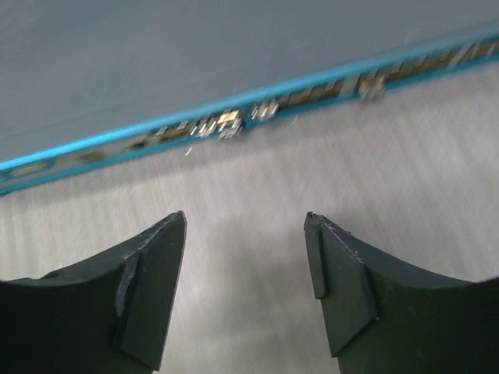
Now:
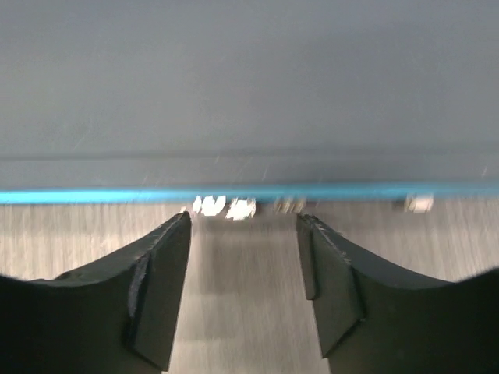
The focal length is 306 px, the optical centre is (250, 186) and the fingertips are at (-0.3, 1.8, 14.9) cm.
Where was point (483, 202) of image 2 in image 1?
[435, 84]
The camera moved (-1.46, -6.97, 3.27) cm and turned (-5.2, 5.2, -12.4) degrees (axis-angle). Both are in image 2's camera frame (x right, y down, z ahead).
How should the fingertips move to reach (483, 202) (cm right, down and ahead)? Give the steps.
Match in image 1: (435, 84)
Lens distortion: small
Without the rotation = (435, 84) rotated by (5.2, -5.2, 12.4) degrees = (423, 97)
Shift in y = 97 − 202 = -105 px
Pixels from centre = 97 − 186 = -89 px
Depth = (focal length × move down − pixels from centre × move ahead) / shift = (306 × (-6.97) − (-89) × 3.27) / (-105) = (-2132.82 − (-291.03)) / (-105) = -1841.79 / (-105) = 17.5 cm
Right of the camera ≈ 13.5 cm
Down from the camera ≈ 0.9 cm
From the fingertips = (right, down, depth) − fingertips = (13.5, 0.9, 17.5) − (-0.3, 1.8, 14.9) = (13.8, -0.9, 2.6) cm
If I closed now, would that point be between the fingertips? no
